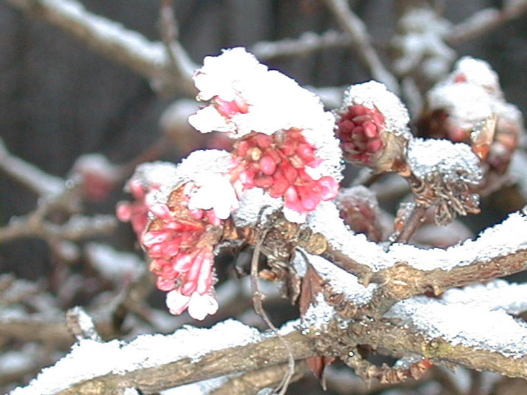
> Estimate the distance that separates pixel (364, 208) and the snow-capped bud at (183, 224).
I'd say 6.5 cm.
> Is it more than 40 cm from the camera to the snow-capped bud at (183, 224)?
no
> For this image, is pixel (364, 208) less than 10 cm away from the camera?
no
